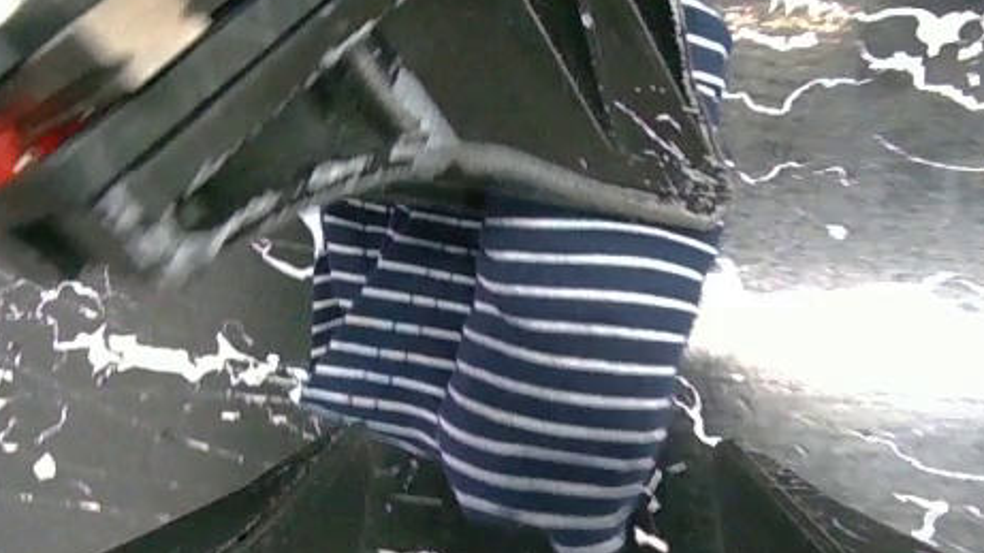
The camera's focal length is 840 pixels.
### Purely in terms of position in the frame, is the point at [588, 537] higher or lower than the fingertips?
lower

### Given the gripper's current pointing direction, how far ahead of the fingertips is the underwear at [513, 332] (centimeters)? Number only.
2.5

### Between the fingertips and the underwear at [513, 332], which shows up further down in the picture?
the fingertips

